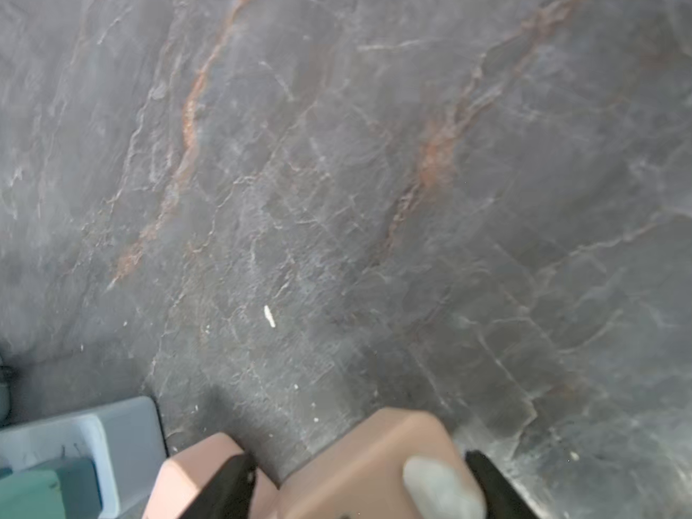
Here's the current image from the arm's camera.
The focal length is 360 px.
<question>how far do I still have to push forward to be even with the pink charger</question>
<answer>Around 25 millimeters to go.</answer>
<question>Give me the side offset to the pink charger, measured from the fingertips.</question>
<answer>64 millimeters left, more or less.</answer>
